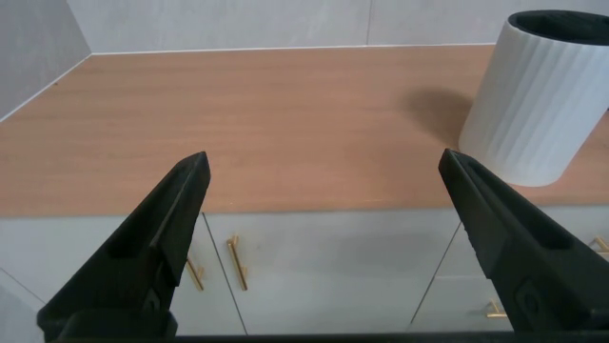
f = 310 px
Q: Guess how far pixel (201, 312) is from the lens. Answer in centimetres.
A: approx. 69.5 centimetres
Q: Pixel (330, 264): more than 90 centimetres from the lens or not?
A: no
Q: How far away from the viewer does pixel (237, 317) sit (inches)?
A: approx. 28.8 inches
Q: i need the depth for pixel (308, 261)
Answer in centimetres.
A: approx. 53.0 centimetres
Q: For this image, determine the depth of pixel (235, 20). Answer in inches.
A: approx. 31.8 inches
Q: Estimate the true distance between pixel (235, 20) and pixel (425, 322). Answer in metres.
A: approx. 0.965 metres
